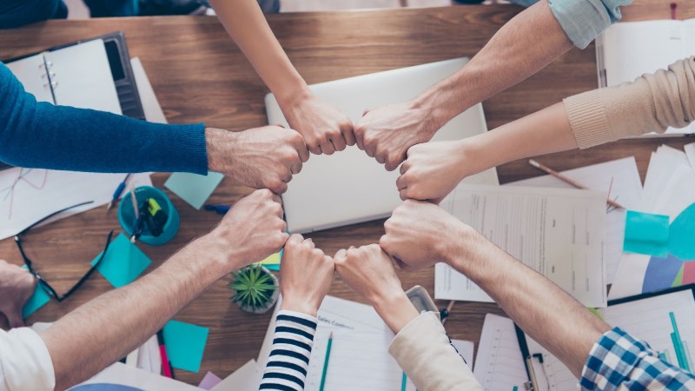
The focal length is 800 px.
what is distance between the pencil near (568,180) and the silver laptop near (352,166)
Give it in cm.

Around 35.2 centimetres.

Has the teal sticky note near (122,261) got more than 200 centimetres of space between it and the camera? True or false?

False.

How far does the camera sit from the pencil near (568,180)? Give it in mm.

Around 1300 millimetres.

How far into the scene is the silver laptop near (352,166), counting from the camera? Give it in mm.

Around 1282 millimetres.

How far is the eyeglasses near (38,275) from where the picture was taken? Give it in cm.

Around 128.9 centimetres.

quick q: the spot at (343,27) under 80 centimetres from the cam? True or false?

False.

